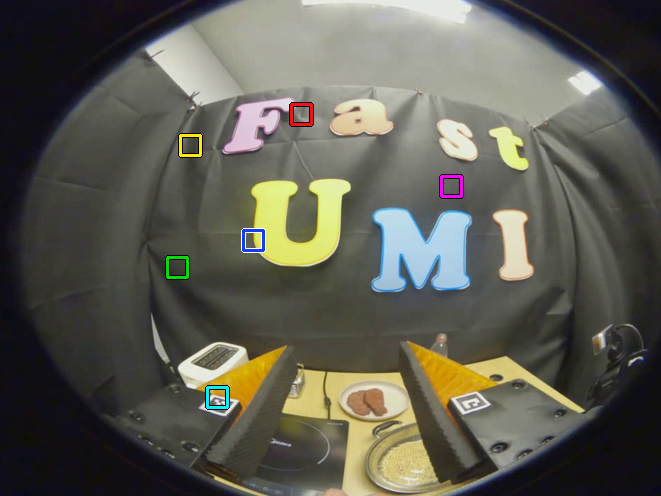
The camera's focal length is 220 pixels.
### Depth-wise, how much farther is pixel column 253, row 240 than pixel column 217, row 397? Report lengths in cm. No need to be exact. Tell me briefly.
Close to 67 cm.

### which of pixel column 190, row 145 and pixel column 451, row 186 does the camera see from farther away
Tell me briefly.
Looks like pixel column 190, row 145.

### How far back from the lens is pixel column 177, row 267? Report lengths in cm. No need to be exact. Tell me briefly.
Roughly 78 cm.

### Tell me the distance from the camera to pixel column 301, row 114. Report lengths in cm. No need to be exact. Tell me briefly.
Somewhere near 71 cm.

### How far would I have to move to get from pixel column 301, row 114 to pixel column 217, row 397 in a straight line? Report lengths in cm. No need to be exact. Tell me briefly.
Just about 93 cm.

